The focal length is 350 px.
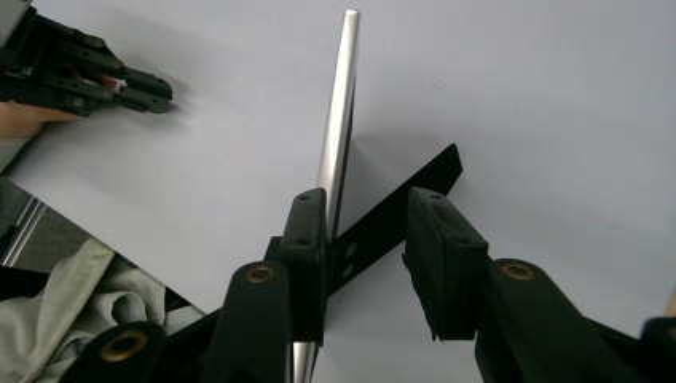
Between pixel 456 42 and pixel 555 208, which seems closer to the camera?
pixel 555 208

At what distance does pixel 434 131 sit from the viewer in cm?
27.6

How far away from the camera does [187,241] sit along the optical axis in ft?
1.04

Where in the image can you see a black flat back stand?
[399,209]

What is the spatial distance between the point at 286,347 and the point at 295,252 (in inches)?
0.92

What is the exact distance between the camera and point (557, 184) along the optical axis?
0.25m

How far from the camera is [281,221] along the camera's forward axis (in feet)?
0.97

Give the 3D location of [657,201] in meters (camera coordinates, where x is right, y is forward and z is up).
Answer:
(0.217, 0.233, -0.007)

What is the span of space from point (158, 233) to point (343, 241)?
0.23m

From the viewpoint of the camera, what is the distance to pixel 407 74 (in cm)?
29.0

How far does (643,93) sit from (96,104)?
1.423 feet

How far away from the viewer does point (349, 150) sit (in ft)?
0.95

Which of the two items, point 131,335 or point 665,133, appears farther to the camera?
point 665,133

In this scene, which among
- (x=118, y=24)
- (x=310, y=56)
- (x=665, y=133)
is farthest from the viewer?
(x=118, y=24)

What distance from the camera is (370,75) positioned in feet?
0.98

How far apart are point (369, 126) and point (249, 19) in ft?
0.56

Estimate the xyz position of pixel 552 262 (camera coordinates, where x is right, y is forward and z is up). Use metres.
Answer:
(0.152, 0.243, -0.050)

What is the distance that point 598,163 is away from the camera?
246 millimetres
